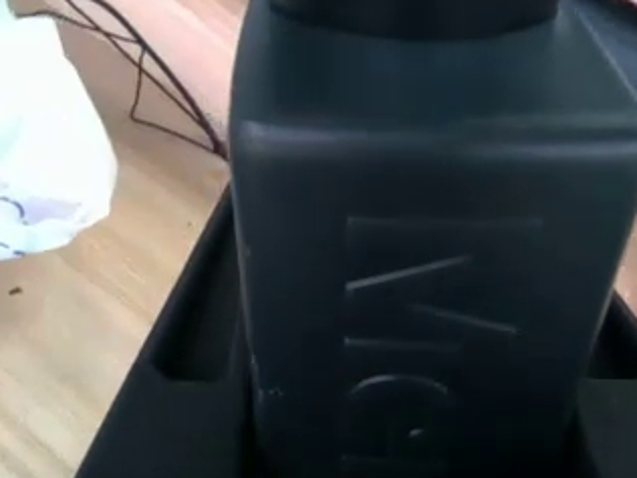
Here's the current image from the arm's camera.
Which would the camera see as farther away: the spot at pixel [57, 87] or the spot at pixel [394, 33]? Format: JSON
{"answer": "spot at pixel [57, 87]"}
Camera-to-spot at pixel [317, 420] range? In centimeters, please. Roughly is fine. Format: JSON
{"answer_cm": 7}
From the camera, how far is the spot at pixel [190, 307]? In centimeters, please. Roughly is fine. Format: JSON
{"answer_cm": 9}
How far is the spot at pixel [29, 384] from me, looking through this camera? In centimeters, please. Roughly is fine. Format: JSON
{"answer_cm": 26}
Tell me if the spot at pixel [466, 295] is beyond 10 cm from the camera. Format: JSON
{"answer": false}
